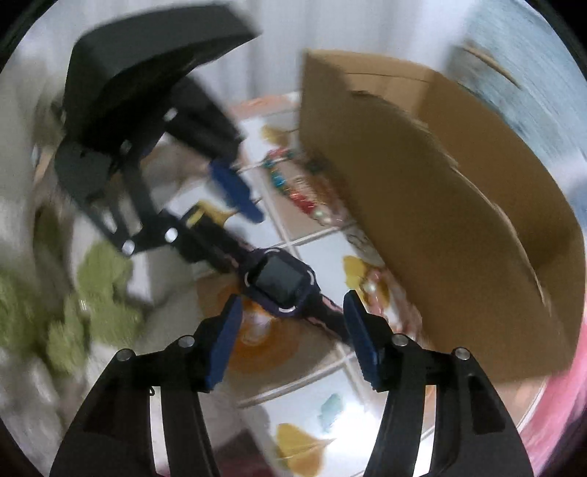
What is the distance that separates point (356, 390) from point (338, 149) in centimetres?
17.3

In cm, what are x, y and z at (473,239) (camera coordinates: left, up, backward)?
(-8.9, 0.1, -8.3)

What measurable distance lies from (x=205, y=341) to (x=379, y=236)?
0.14 metres

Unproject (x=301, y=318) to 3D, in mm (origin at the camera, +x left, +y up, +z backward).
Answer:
(-6, -50, -142)

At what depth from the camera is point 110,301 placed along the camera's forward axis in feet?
0.44

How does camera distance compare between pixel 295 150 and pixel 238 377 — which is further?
pixel 295 150

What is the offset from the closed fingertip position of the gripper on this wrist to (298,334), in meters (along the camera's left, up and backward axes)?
(-0.003, -0.023, -0.007)

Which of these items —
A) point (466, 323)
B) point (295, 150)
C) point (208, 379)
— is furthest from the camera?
point (295, 150)

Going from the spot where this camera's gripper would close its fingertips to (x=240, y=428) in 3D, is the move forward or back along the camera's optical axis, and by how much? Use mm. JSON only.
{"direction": "back", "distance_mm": 26}

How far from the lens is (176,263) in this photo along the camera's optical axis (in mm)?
154

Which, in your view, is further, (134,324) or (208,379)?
(134,324)

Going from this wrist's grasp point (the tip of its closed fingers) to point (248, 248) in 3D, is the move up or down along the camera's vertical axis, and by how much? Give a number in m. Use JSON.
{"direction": "up", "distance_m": 0.032}

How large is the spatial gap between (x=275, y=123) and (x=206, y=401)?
0.932ft

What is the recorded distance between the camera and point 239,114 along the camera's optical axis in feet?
0.85

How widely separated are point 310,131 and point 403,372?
19.3 centimetres

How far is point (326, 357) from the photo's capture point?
0.426ft

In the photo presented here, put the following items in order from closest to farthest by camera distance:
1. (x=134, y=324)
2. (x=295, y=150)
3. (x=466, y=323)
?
(x=466, y=323), (x=134, y=324), (x=295, y=150)

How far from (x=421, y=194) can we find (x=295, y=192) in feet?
0.36

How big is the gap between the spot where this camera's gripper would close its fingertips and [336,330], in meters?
0.04

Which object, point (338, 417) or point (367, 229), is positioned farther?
point (367, 229)

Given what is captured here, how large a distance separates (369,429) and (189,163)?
11.05 inches

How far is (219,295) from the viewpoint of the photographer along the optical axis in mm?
145

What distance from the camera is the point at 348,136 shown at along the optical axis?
14.3cm

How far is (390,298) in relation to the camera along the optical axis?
15.1 cm

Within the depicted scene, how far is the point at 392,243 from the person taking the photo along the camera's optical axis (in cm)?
15.0

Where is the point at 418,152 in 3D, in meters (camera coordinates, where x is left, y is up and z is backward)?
(-0.065, 0.046, -0.095)

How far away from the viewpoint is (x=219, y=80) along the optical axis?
34.72 inches
